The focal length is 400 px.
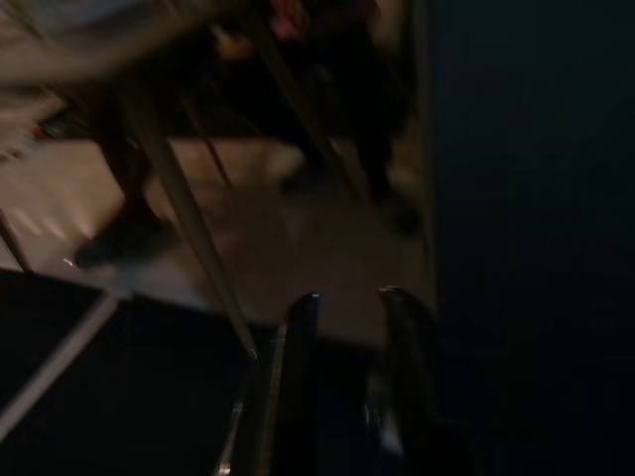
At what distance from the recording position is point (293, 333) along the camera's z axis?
3.42 inches

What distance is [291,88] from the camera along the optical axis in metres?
0.986

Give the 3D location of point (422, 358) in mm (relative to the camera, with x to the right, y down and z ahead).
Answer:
(21, 25, 79)

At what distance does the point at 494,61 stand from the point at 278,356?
0.289 meters

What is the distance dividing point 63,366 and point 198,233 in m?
0.561

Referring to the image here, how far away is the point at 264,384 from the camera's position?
0.247ft

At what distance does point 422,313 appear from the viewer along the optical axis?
9.3 cm

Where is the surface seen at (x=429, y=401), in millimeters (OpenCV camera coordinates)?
(20, 30, 71)

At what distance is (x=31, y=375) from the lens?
1.003 m

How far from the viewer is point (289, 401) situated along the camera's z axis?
0.237ft

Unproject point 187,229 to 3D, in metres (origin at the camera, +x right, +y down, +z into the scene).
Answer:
(-0.260, -0.008, 0.800)

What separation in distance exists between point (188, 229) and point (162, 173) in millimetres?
131

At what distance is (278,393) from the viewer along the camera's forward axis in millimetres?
73

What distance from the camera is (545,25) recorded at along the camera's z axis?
26.3 centimetres

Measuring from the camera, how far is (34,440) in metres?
0.889
